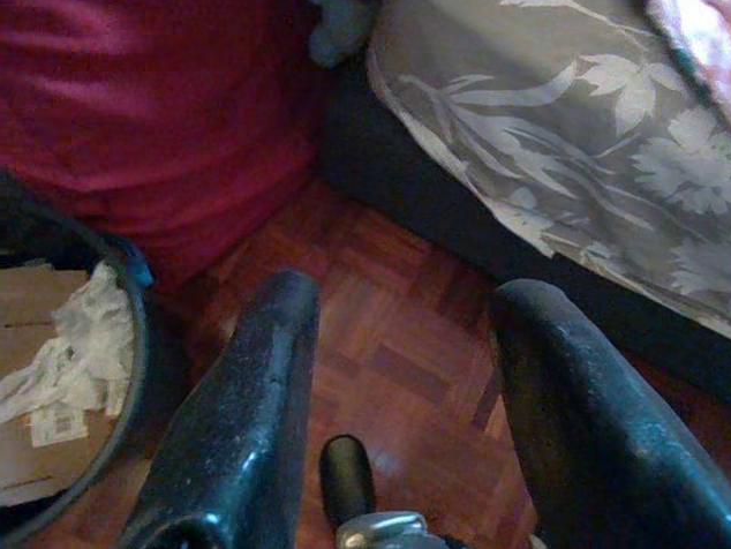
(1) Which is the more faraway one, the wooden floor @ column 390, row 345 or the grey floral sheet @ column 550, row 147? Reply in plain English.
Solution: The wooden floor is the farther one.
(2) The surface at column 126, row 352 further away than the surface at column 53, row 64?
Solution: Yes.
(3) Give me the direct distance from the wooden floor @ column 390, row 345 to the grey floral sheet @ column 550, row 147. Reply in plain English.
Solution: Just about 38.1 centimeters.
